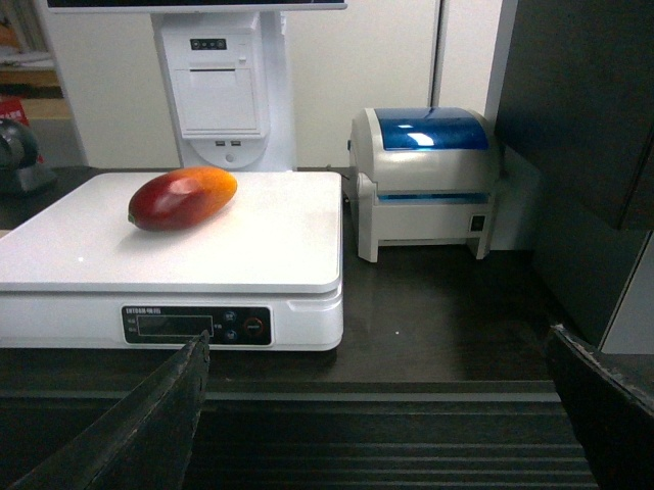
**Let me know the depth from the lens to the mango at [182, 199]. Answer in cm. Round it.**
40

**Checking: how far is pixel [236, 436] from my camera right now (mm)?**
410

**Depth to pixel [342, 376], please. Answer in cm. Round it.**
38

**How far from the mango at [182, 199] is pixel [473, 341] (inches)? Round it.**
13

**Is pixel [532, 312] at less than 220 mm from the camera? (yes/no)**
No.

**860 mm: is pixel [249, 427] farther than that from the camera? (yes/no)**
No.

